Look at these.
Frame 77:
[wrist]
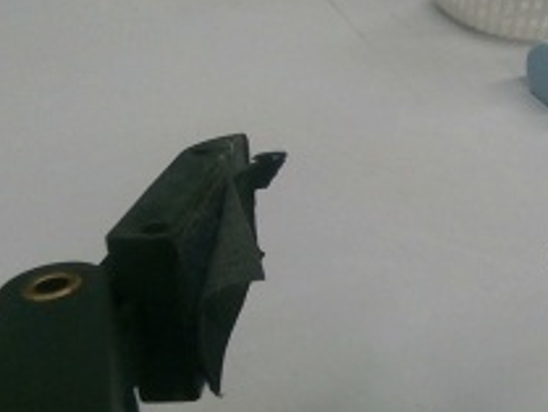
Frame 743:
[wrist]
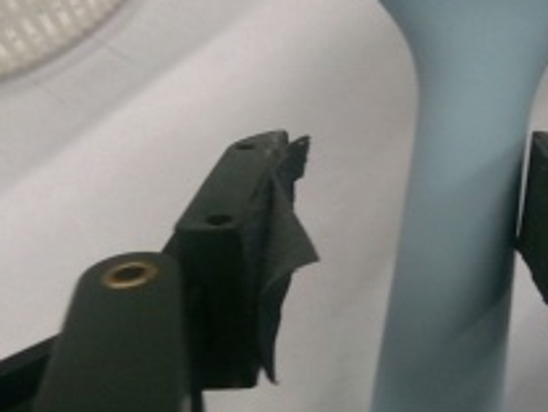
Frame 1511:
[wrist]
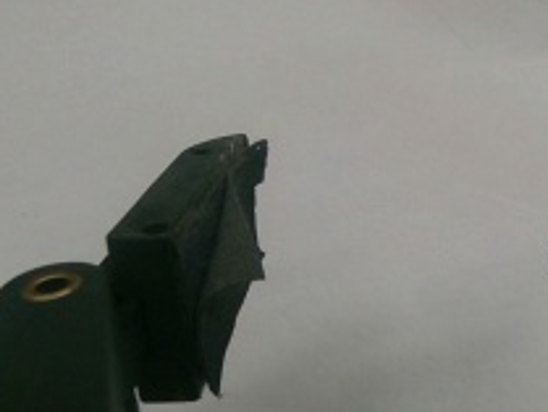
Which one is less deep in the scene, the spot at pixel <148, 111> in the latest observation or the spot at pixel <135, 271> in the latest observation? The spot at pixel <135, 271> in the latest observation
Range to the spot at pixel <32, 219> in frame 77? 217 mm
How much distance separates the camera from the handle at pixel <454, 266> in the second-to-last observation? 97 mm
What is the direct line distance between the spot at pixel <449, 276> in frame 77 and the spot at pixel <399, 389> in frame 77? 46 mm
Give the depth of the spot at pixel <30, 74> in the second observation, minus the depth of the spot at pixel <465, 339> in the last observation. 112 mm
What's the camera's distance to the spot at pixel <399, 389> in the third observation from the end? 156 mm
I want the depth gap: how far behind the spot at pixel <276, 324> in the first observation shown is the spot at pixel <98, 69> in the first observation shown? 116 mm
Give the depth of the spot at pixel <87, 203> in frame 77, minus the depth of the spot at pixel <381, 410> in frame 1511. 87 mm
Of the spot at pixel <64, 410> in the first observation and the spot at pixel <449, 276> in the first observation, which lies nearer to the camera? The spot at pixel <64, 410> in the first observation
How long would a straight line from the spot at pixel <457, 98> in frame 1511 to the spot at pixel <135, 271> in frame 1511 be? 171 mm
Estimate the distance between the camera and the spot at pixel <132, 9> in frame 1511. 266 mm
